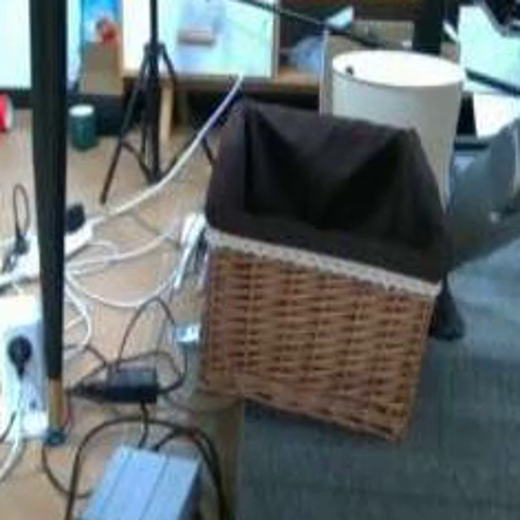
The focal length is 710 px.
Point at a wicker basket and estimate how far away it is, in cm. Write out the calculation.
Position in the image: (313, 336)
Edge pixels: (204, 309), (423, 363)
Size in pixels = √((423 - 204)² + (363 - 309)²) = 226 px
True size ≈ 29.6 cm
Depth = focal length · true size / size in pixels = 710 · 29.6 / 226 = 93.0 cm
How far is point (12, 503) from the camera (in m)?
1.08
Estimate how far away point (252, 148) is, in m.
1.26
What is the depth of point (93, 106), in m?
2.37
